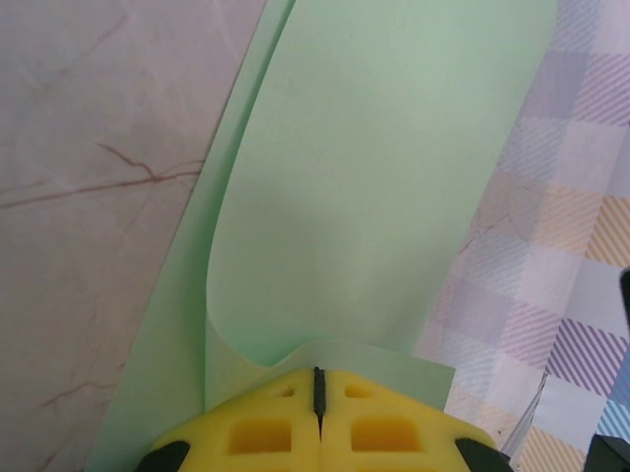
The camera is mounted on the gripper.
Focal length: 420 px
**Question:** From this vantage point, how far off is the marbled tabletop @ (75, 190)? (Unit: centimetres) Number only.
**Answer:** 4.6

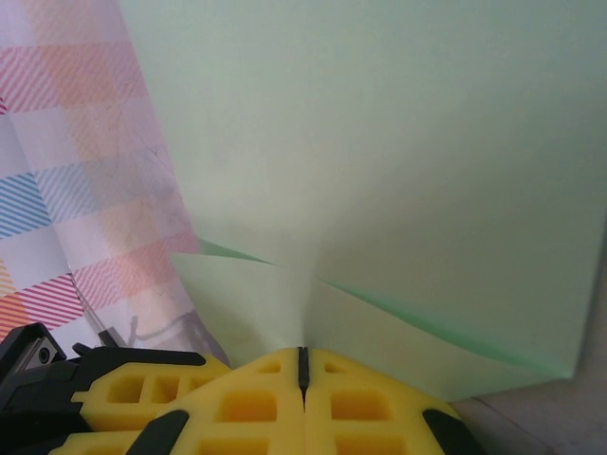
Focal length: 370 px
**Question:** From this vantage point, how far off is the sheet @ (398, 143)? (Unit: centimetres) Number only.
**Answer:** 5.4

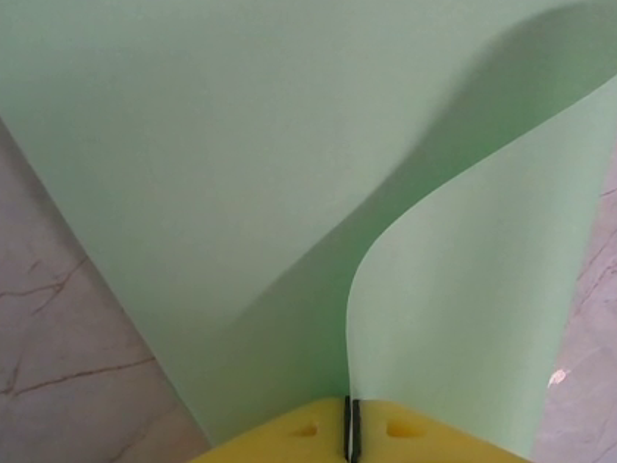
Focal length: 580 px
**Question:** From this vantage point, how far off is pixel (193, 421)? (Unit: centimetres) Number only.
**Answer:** 8.6

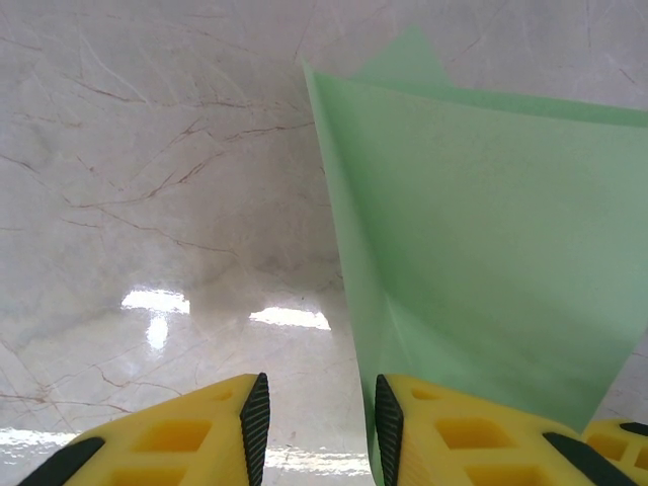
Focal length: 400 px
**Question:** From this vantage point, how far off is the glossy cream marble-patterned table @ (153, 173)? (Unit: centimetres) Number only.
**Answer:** 10.0

